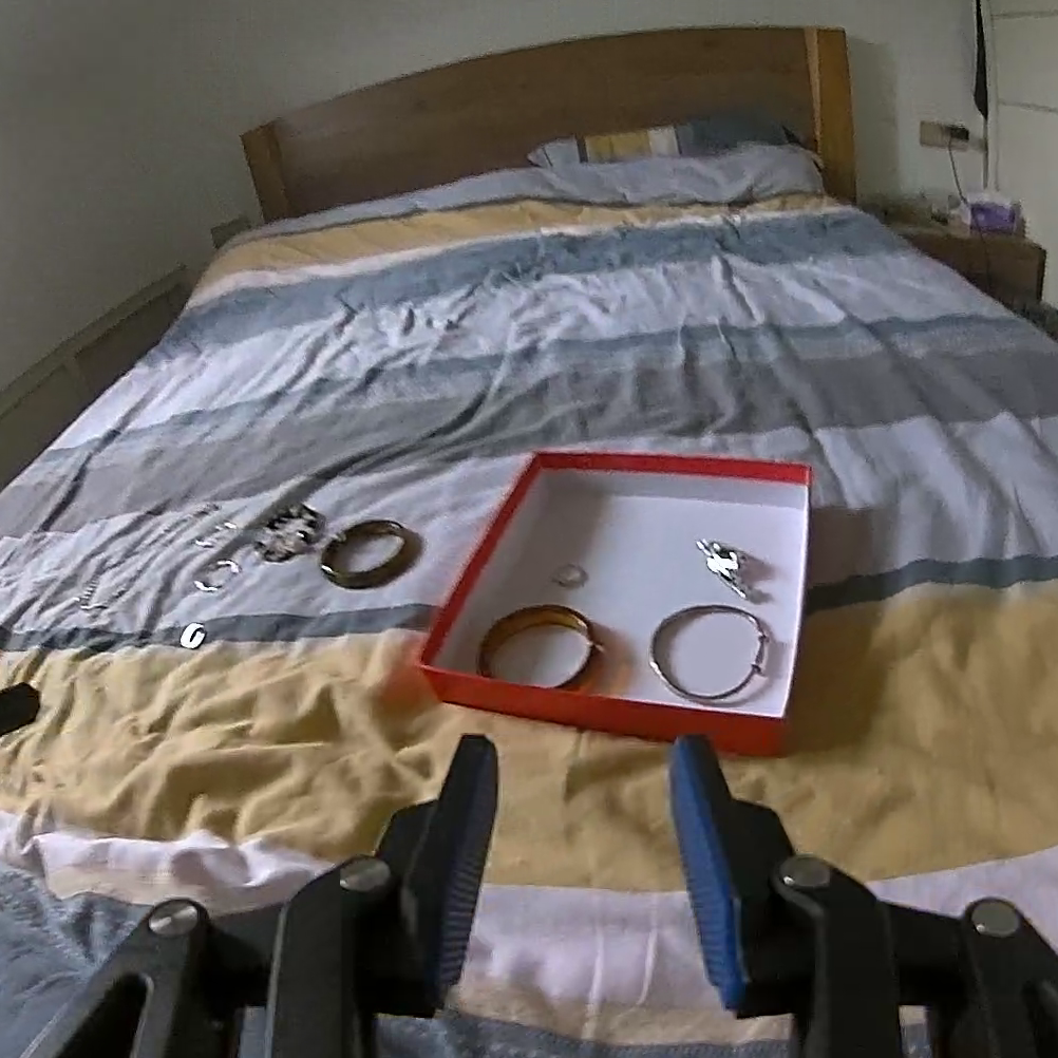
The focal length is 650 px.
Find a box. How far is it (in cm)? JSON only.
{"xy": [620, 516], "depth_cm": 46.9}
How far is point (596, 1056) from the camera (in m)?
0.21
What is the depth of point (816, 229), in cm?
105.8
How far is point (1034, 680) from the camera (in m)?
0.30
